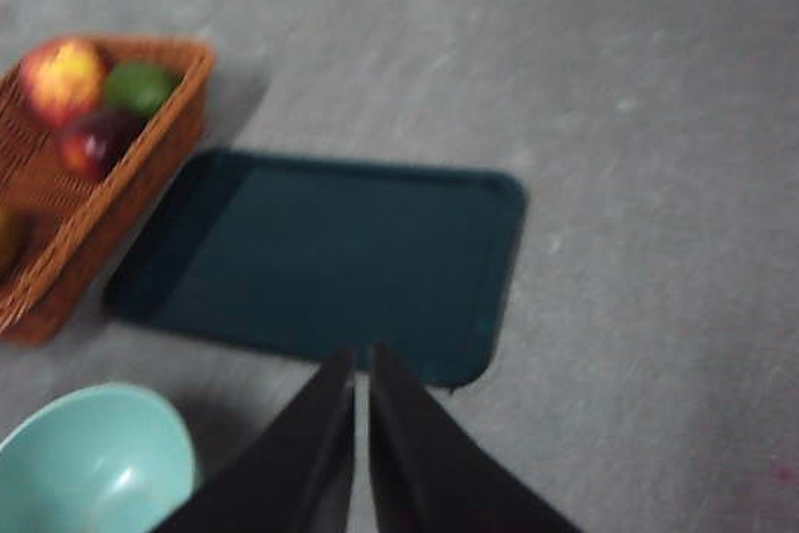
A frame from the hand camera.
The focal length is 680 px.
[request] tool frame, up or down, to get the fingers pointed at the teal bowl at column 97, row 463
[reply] down
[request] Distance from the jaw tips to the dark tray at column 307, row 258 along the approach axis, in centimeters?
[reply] 31
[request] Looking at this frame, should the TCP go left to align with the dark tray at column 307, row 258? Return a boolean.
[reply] true
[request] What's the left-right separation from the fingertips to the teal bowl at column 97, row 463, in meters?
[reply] left 0.14
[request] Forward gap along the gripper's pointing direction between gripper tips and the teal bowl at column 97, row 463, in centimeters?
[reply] 20
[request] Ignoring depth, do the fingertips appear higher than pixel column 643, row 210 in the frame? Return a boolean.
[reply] false
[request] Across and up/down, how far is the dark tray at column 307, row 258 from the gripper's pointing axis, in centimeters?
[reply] left 3, then down 13
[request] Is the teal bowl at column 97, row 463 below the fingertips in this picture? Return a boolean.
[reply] true
